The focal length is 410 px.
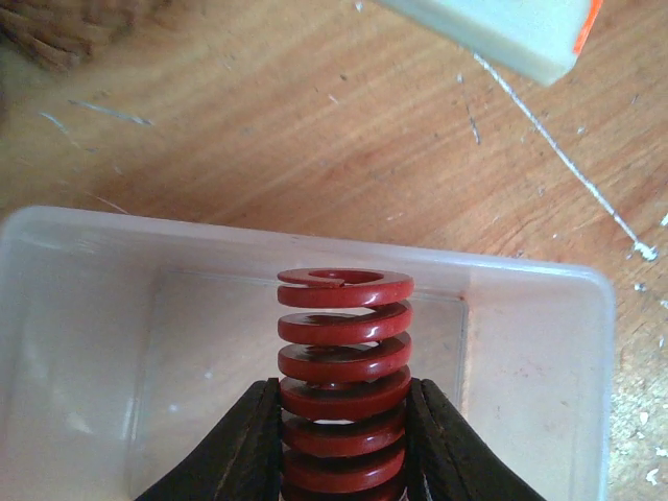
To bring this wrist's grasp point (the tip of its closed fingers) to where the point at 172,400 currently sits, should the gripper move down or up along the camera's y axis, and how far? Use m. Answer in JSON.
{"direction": "down", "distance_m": 0.022}

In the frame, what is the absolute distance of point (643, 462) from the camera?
0.17 m

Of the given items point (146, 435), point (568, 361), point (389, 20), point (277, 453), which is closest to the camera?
point (277, 453)

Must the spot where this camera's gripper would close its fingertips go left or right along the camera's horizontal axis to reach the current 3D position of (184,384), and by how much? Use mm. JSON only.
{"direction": "left", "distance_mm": 62}

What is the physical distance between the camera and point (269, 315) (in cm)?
16.1

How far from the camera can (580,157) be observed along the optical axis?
0.577 ft

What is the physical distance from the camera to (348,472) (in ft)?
0.25

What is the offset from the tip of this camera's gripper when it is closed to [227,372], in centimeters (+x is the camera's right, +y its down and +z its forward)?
(-4.5, 1.2, 6.3)

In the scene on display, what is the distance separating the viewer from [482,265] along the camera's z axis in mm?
105

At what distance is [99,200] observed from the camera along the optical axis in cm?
16.1

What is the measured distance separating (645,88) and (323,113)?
0.477ft

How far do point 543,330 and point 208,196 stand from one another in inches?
5.19

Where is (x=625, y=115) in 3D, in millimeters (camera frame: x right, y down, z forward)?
(127, -62, 179)

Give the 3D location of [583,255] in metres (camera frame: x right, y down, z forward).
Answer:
(0.104, 0.000, 0.173)

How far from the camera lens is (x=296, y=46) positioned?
0.17 metres

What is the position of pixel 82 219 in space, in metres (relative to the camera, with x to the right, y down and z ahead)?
(-0.060, -0.008, 0.093)

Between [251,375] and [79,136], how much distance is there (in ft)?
0.39

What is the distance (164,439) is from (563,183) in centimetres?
19.4

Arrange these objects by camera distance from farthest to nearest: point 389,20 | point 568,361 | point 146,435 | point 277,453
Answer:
point 389,20, point 146,435, point 568,361, point 277,453

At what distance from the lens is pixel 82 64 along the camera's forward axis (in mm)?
164

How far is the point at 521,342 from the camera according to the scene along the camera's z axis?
0.14 m

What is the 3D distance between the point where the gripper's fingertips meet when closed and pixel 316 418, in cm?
1.8

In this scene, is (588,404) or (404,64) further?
(404,64)

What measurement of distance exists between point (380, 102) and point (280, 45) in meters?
0.05

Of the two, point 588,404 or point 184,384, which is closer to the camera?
point 588,404

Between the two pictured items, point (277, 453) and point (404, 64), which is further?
point (404, 64)

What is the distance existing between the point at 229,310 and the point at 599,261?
0.514 feet
